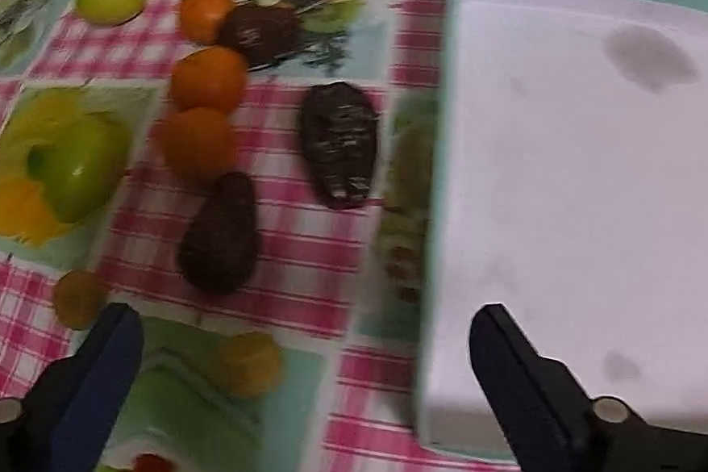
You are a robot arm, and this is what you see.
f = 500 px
With sorted(objs, key=lambda o: o.x), would the white tray at (660,190) appear before or after a detection at the image's centre column?
After
If the gripper ignored the item closer to the image's bottom edge, which of the dark avocado or the small yellow fruit at (252,363) would it pick?
The dark avocado
Should a planner that only sees the right half of the picture be able to grasp the dark avocado?
No
Which half of the photo, right or left, would you crop off to get rid of the dark avocado?
Left
